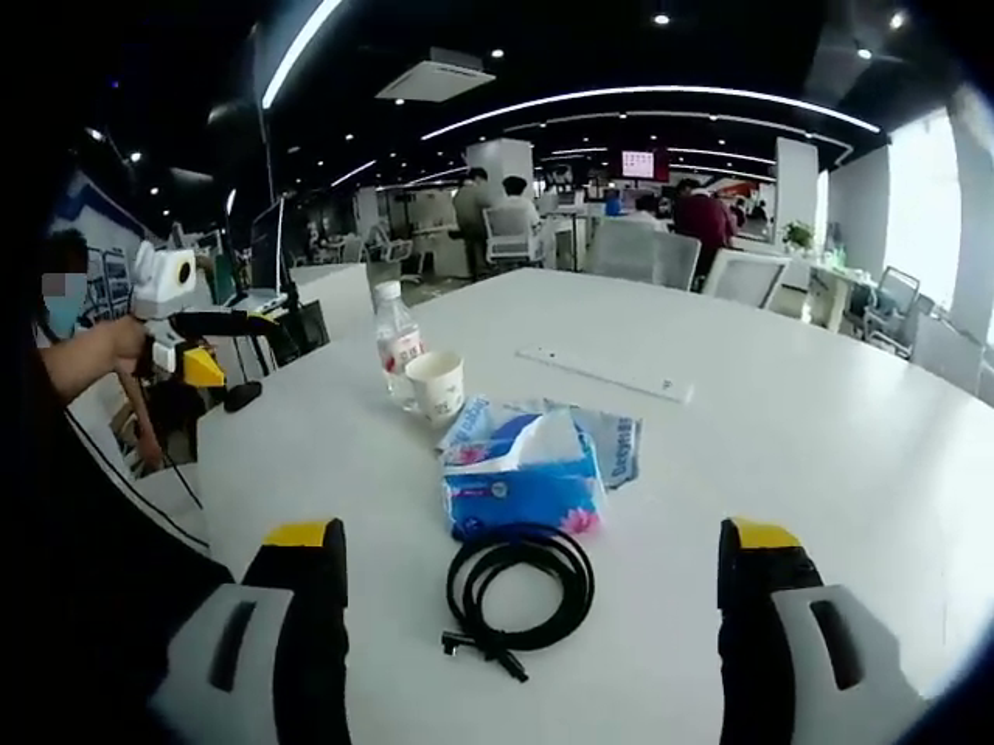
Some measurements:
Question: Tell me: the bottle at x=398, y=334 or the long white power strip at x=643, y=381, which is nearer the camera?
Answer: the bottle

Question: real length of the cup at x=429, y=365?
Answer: 93 mm

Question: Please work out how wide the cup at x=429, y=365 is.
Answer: 61 mm

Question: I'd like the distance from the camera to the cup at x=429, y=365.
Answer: 421 mm

